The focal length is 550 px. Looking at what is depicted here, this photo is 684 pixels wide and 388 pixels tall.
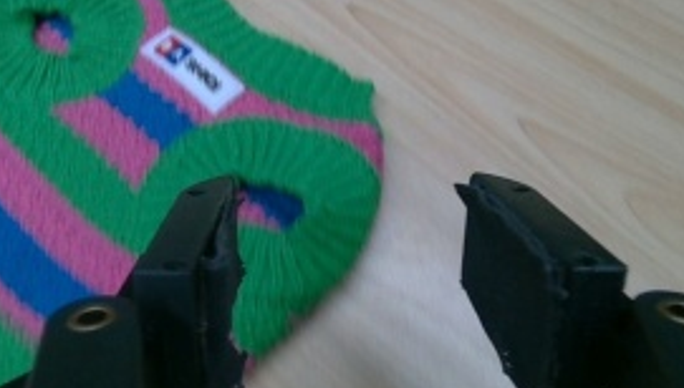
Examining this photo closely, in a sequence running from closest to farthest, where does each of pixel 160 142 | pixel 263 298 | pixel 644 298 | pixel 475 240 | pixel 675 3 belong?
pixel 644 298, pixel 475 240, pixel 263 298, pixel 160 142, pixel 675 3

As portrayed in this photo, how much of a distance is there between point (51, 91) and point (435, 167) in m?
0.129

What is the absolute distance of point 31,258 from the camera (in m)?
0.149

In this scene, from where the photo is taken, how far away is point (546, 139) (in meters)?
0.182

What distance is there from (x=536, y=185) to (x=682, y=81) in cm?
7.1

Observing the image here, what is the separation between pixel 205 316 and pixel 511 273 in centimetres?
4.6

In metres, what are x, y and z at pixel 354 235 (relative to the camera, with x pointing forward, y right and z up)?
(0.160, 0.003, -0.012)

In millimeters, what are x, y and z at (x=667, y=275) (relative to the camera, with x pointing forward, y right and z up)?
(162, 92, -23)

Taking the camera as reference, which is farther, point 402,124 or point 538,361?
point 402,124

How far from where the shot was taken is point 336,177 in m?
0.167

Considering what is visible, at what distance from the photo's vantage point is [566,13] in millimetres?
209

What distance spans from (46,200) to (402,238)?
0.106 m

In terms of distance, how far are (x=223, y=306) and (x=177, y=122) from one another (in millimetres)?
108

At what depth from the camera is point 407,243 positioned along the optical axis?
163 millimetres

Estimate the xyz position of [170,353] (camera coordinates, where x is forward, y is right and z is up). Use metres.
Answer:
(0.071, -0.023, -0.021)

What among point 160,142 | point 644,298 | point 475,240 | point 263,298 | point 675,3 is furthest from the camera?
point 675,3

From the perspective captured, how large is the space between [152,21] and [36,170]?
0.220 ft

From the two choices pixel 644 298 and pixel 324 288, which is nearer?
pixel 644 298

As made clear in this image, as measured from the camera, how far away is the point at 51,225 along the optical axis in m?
0.154

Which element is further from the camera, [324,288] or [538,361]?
[324,288]

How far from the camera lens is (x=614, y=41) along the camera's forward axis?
20.3cm

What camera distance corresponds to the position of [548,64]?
197 mm

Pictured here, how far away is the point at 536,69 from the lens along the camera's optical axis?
19.6 cm
